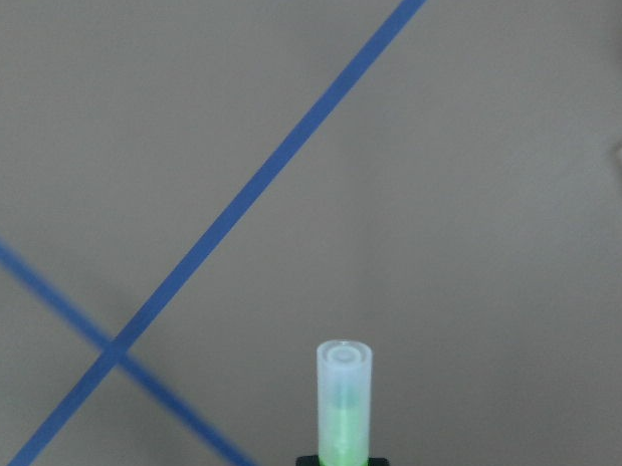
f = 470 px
- Depth estimate for the green pen near (343, 401), please.
- 14.3 centimeters.
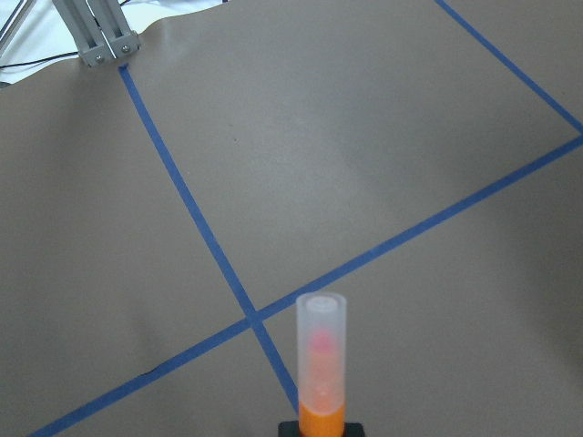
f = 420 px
- Depth estimate for the orange pen near (321, 372), please.
- 14.8 centimeters.
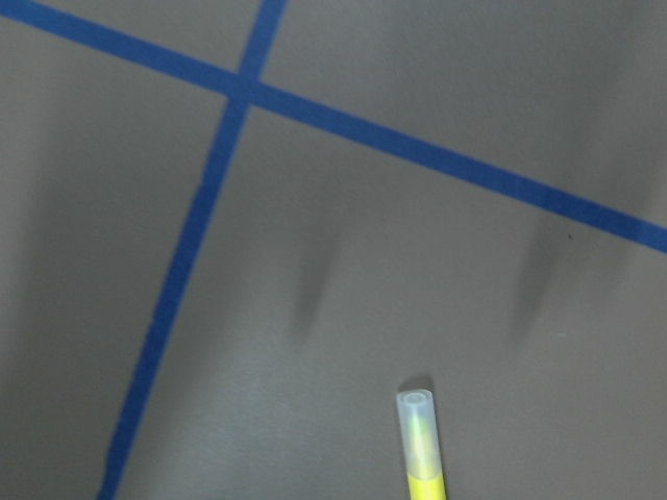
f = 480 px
- Depth estimate for the yellow pen near (423, 448), please.
- 21.0 centimeters.
